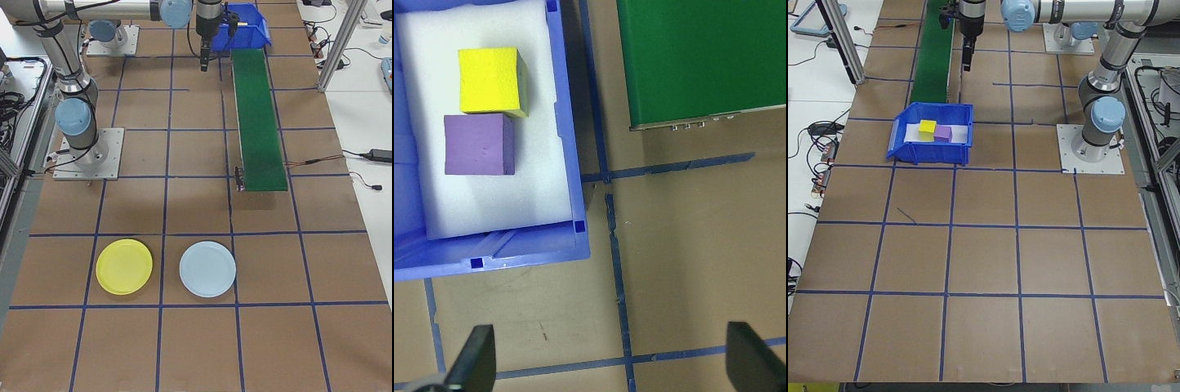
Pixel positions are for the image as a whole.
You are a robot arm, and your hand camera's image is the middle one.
how much further is the white foam liner located at (535, 123) than the yellow block located at (487, 80) from the cam
A: 0.016m
B: 0.033m
C: 0.067m

C

how much further is pixel (701, 361) than the purple block located at (479, 143) from the cam
A: 0.120m
B: 0.056m

A

how much further is pixel (604, 151) than pixel (710, 57) from the cam
A: 0.077m
B: 0.051m

A

how much further is pixel (611, 324) than pixel (506, 162) from the cam
A: 0.098m
B: 0.174m
C: 0.055m

A

What's the 3D distance pixel (754, 158) to the white foam liner located at (535, 123)?
A: 0.268m
B: 0.188m

A

How much distance separates the camera from pixel (754, 158)?
A: 1.014m
B: 0.468m
C: 2.197m

B

What distance separates pixel (736, 178) from the camera?
A: 0.469m
B: 0.723m

A

